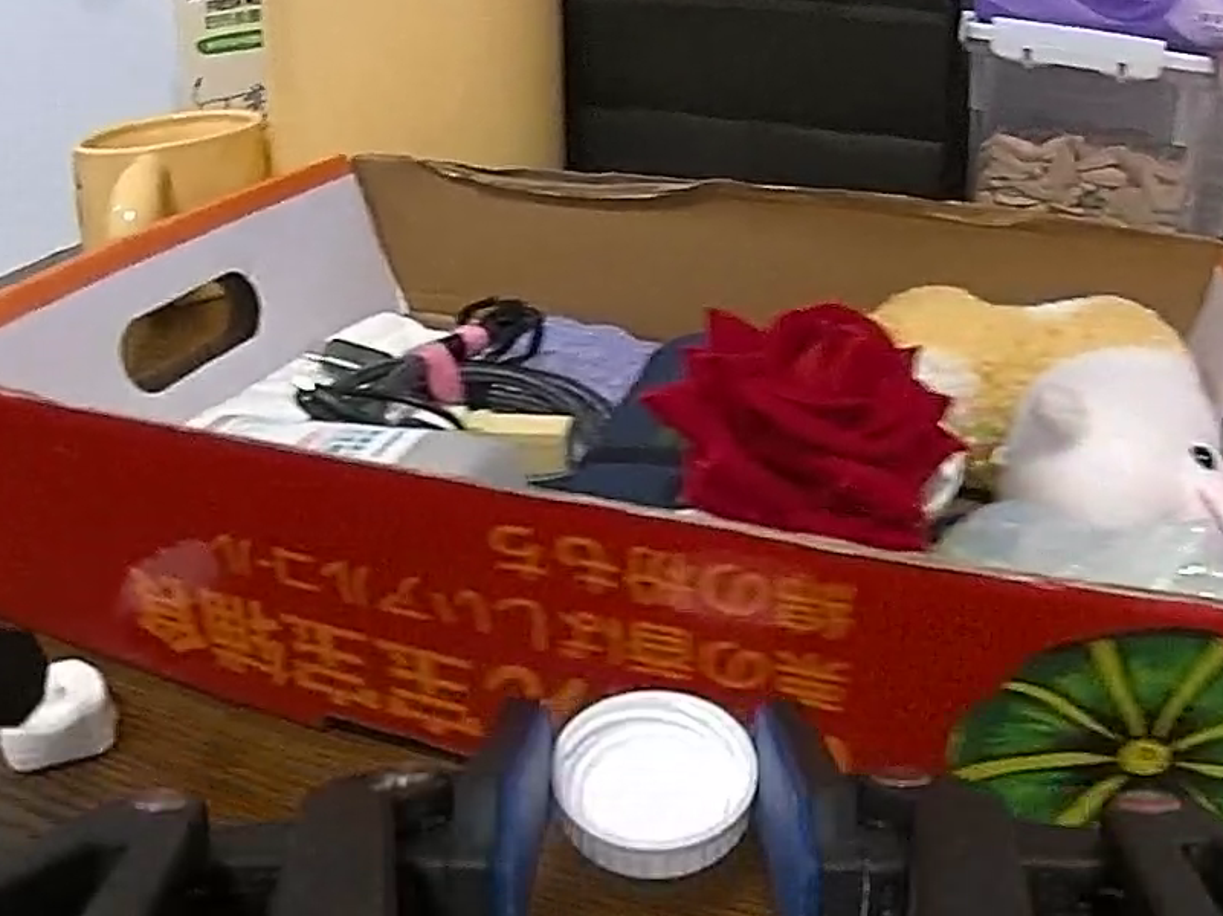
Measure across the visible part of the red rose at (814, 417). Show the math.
Physical size ≈ 5.9 cm
Edges: (659, 390), (961, 444)
Apparent size = √((961 - 659)² + (444 - 390)²) = 307 px
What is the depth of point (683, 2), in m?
0.528
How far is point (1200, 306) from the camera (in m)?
0.338
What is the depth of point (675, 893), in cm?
19.1
